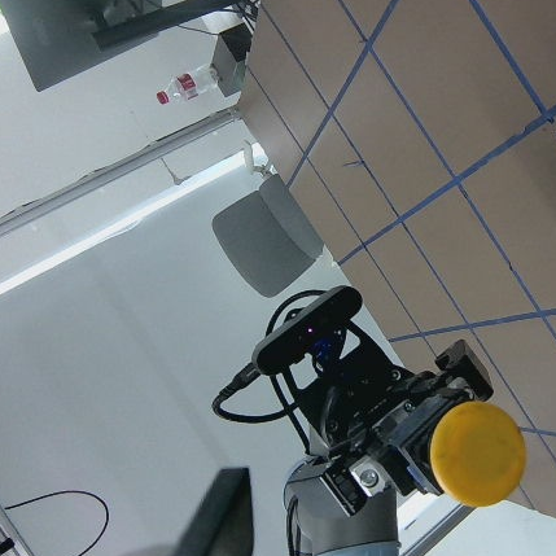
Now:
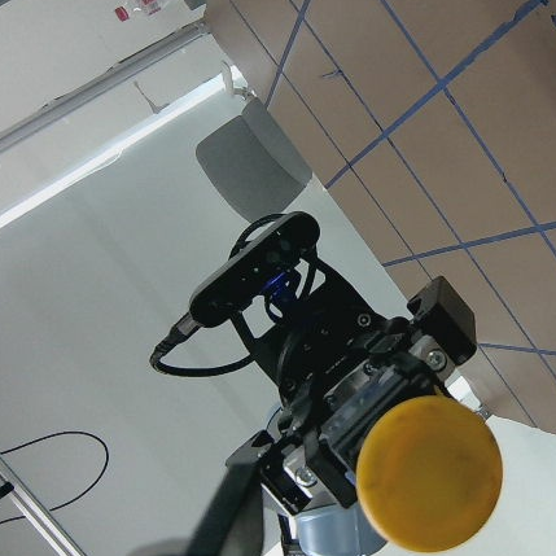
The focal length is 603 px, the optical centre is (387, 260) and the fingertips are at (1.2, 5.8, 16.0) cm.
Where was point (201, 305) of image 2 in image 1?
[264, 357]
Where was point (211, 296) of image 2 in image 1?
[273, 350]
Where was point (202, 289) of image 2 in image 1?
[266, 344]
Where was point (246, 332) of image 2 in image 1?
[293, 384]
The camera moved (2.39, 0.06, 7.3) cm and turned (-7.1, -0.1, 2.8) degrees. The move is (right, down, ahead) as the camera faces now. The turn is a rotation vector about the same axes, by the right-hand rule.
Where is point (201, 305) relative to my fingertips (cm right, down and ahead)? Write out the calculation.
In image 1: (264, 357)
Lens distortion: small
With the camera's turn undone = (264, 357) rotated by (7.1, 0.1, -2.8) degrees = (270, 287)
Shift in x = 270 - 201 = 69 px
Pixels from centre = 270 - 387 = -117 px
Depth = (focal length * move right - pixels from centre * move ahead) / shift = (603 * 2.39 - (-117) * 7.3) / 69 = (1441.17 - (-854.1)) / 69 = 2295.27 / 69 = 33.3 cm
Right of the camera = (x - centre x) * depth / focal length = (201 - 387) * 33.3 / 603 = -10.3 cm
Down from the camera = (y - centre y) * depth / focal length = (305 - 260) * 33.3 / 603 = 2.5 cm
From the fingertips = (right, down, depth) - fingertips = (-10.3, 2.5, 33.3) - (1.2, 5.8, 16.0) = (-11.5, -3.3, 17.3) cm
Would closing now pinch that exact spot? no
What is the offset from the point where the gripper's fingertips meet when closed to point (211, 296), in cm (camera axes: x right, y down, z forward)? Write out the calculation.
In image 1: (273, 350)
Lens distortion: small
With the camera's turn undone = (273, 350) rotated by (7.1, 0.1, -2.8) degrees = (278, 280)
Shift in x = 278 - 211 = 67 px
Pixels from centre = 278 - 387 = -109 px
Depth = (focal length * move right - pixels from centre * move ahead) / shift = (603 * 2.39 - (-109) * 7.3) / 67 = (1441.17 - (-795.7)) / 67 = 2236.87 / 67 = 33.4 cm
Right of the camera = (x - centre x) * depth / focal length = (211 - 387) * 33.4 / 603 = -9.7 cm
Down from the camera = (y - centre y) * depth / focal length = (296 - 260) * 33.4 / 603 = 2.0 cm
From the fingertips = (right, down, depth) - fingertips = (-9.7, 2.0, 33.4) - (1.2, 5.8, 16.0) = (-10.9, -3.8, 17.4) cm
Would closing now pinch that exact spot? no
